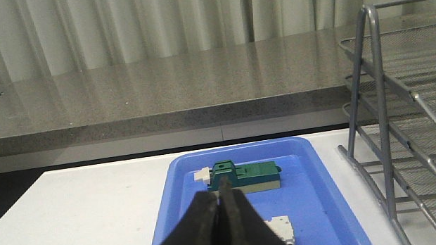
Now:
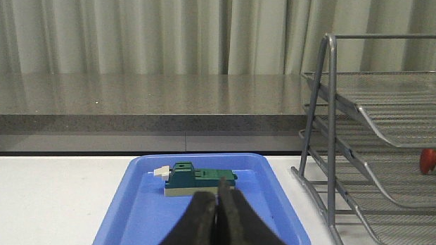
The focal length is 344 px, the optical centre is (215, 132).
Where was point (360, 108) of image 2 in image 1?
[416, 96]
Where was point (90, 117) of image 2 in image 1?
[123, 123]
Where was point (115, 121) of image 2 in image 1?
[148, 122]
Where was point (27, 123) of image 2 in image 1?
[64, 137]
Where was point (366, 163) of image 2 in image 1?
[429, 160]
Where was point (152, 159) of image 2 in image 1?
[190, 159]
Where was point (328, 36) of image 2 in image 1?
[367, 8]
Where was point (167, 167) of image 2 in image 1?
[206, 168]
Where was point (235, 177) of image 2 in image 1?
[278, 170]
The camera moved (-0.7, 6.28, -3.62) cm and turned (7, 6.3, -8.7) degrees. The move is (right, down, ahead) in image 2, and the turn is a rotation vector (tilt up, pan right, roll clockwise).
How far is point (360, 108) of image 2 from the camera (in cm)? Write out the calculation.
Match in image 1: (416, 96)
Lens distortion: small
Corrected for the turn = (416, 96) rotated by (-7, -6.3, 8.7) degrees = (368, 165)
Shift in y = 165 − 108 = 57 px
Pixels from centre = 165 − 132 = 33 px
Depth = (focal length × move down − pixels from centre × move ahead) / shift = (344 × 6.28 − 33 × (-3.62)) / 57 = (2160.32 − (-119.46)) / 57 = 2279.78 / 57 = 40.0 cm
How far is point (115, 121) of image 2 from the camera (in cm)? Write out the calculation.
Match in image 1: (148, 122)
Lens distortion: small
Corrected for the turn = (148, 122) rotated by (-7, -6.3, 8.7) degrees = (107, 151)
Shift in y = 151 − 121 = 30 px
Pixels from centre = 151 − 132 = 19 px
Depth = (focal length × move down − pixels from centre × move ahead) / shift = (344 × 6.28 − 19 × (-3.62)) / 30 = (2160.32 − (-68.78)) / 30 = 2229.1 / 30 = 74.3 cm
